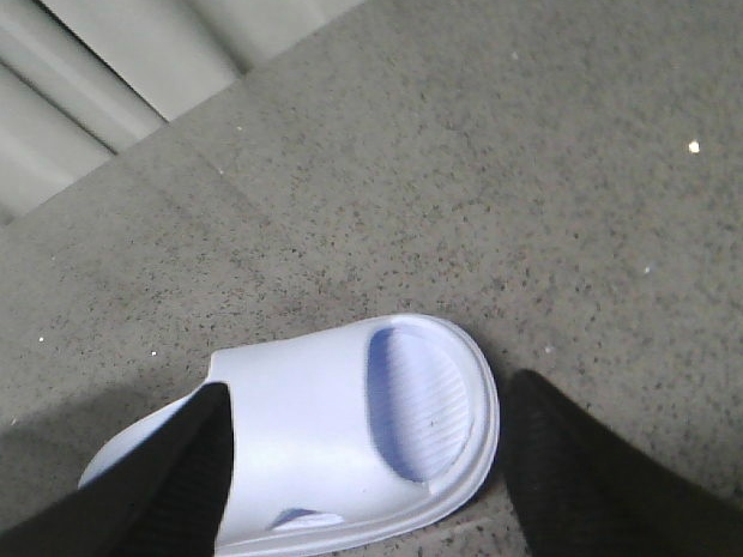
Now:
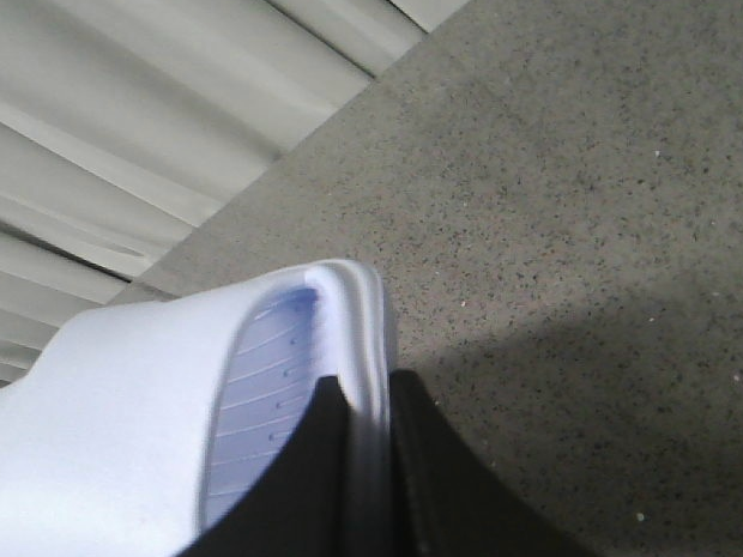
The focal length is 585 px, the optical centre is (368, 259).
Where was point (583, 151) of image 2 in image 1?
[262, 227]
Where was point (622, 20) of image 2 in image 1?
[302, 133]
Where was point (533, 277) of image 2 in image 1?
[212, 326]
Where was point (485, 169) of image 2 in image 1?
[192, 238]
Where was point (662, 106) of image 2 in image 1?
[316, 196]
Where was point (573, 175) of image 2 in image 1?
[253, 245]
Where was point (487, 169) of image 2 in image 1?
[193, 238]
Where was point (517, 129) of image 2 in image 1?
[221, 208]
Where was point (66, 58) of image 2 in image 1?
out of view
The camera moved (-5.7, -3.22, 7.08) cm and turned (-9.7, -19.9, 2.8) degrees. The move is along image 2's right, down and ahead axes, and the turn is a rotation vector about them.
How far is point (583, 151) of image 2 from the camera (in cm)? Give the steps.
In image 1: (262, 227)
Lens distortion: small
Corrected for the turn = (262, 227) rotated by (9.7, 19.9, -2.8) degrees = (464, 125)
Parallax in x = 464 − 583 = -119 px
Pixels from centre = 464 − 368 = 96 px
Depth = (focal length × move right − pixels from centre × move ahead) / parallax = (585 × (-5.7) − 96 × 7.08) / (-119) = (-3334.5 − 679.68) / (-119) = -4014.18 / (-119) = 33.7 cm
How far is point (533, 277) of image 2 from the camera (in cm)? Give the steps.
In image 1: (212, 326)
Lens distortion: small
Corrected for the turn = (212, 326) rotated by (9.7, 19.9, -2.8) degrees = (420, 228)
Parallax in x = 420 − 533 = -113 px
Pixels from centre = 420 − 368 = 52 px
Depth = (focal length × move right − pixels from centre × move ahead) / parallax = (585 × (-5.7) − 52 × 7.08) / (-113) = (-3334.5 − 368.16) / (-113) = -3702.66 / (-113) = 32.8 cm
